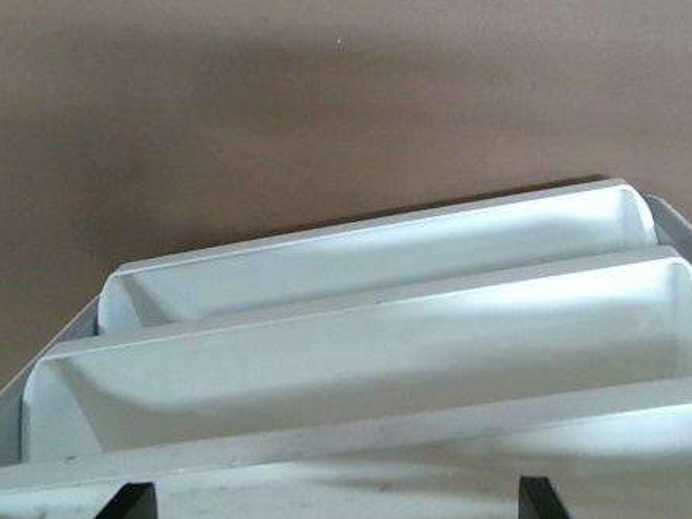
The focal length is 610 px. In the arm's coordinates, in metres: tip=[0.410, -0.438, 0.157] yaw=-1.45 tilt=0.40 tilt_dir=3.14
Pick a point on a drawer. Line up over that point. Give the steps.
Drawer: at (374, 508)
Spot straight below the gripper: (341, 479)
Gap right in the image ≈ 0.009 m
Gap up in the image ≈ -0.009 m
Image right, in the arm's axes = (cos(yaw), sin(yaw)) = (cos(-1.45), sin(-1.45)) = (0.121, -0.993)
Image up, in the arm's axes = (-sin(yaw), cos(yaw)) = (0.993, 0.121)
Move = gap right * image right + gap up * image up = 0.009 * (0.121, -0.993) + (-0.009) * (0.993, 0.121) = (-0.008, -0.010) m
New position = tip + move = (0.410, -0.438) + (-0.008, -0.010) = (0.402, -0.448) m
Distance to move = sqrt((-0.008)^2 + (-0.010)^2) = 0.013 m
Lined up before moving (within 0.02 m)? 0.013 < 0.02, so yes
